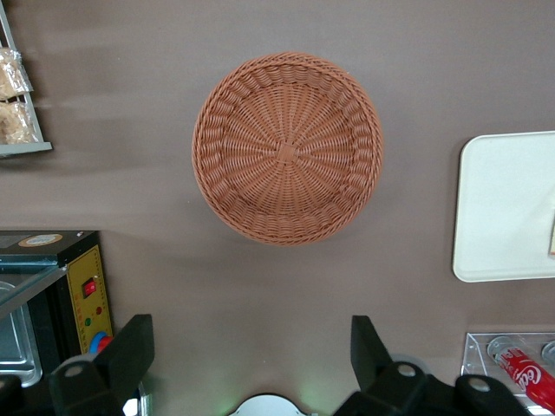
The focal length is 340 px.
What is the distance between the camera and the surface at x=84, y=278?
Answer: 554mm
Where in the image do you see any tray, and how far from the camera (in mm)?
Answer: x=503, y=208, 587mm
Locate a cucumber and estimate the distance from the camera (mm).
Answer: No cucumber in this image
